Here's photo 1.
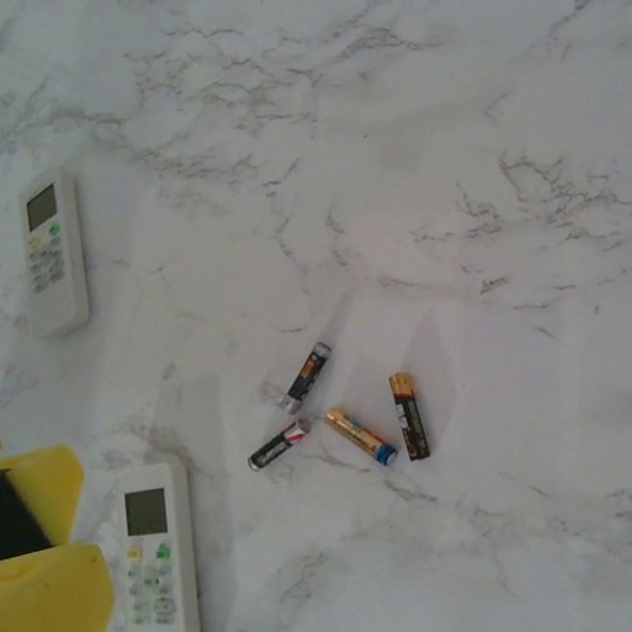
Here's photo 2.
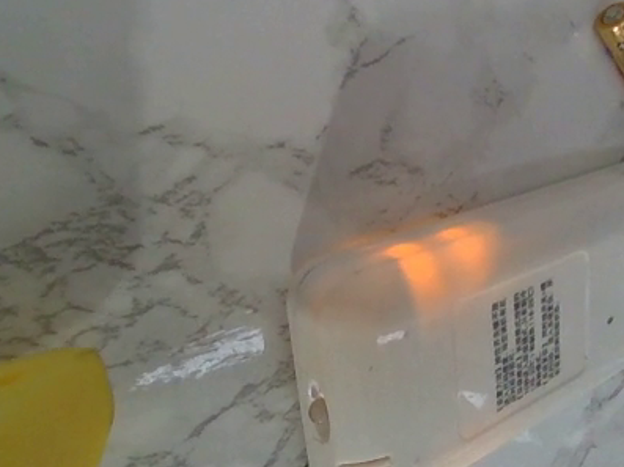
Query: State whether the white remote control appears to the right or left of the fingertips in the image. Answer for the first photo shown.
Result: Left
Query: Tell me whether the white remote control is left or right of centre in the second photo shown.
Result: Right
